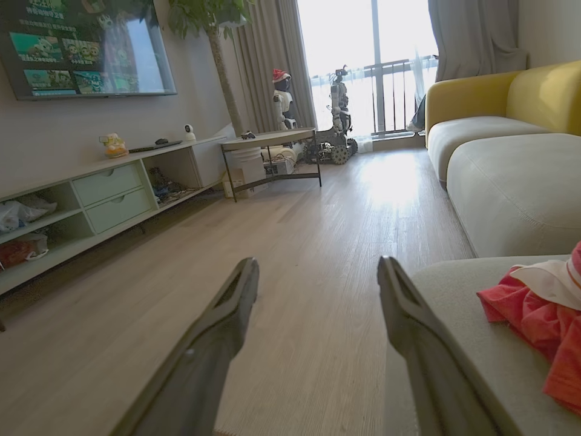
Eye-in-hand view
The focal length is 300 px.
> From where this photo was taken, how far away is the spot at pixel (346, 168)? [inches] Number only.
110.8
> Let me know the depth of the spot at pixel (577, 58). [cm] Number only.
166.9
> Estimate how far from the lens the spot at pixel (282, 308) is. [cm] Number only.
101.8
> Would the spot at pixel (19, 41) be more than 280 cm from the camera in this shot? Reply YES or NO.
NO
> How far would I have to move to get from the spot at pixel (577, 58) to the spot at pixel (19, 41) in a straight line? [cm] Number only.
312.4
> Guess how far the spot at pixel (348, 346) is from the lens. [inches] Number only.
31.7
